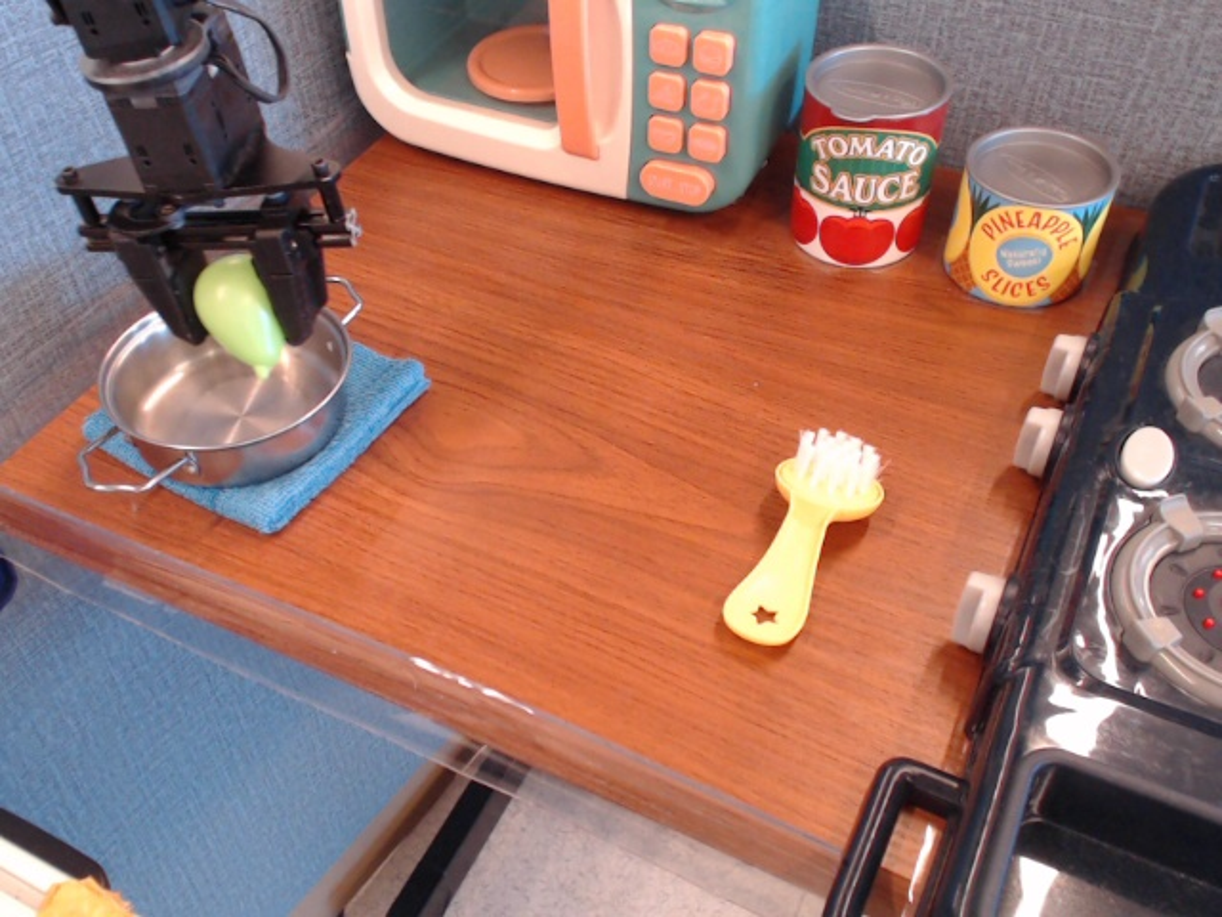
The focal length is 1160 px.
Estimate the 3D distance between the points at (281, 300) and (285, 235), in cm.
3.0
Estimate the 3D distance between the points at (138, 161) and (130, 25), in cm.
4.8
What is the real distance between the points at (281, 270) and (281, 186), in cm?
3.1
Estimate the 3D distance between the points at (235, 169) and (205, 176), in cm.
1.5
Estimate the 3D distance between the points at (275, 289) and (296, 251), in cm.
1.9
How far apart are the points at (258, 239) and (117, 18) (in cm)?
8.0
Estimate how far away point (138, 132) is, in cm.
37.3
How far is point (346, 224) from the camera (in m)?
0.400
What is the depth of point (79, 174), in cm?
40.4
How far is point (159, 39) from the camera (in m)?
0.351
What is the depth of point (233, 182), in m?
0.390
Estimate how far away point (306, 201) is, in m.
0.407
